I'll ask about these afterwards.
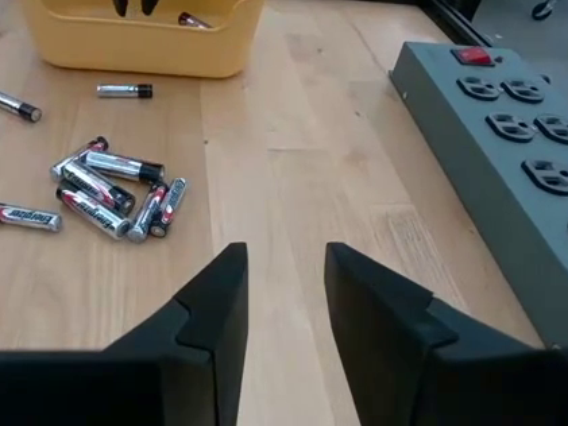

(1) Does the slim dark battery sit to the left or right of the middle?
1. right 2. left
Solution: 2
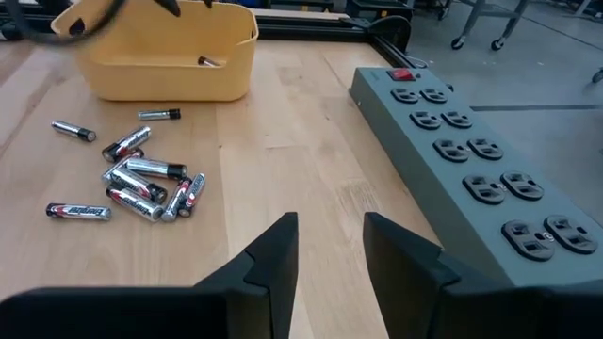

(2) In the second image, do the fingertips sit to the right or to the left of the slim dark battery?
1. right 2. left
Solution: 1
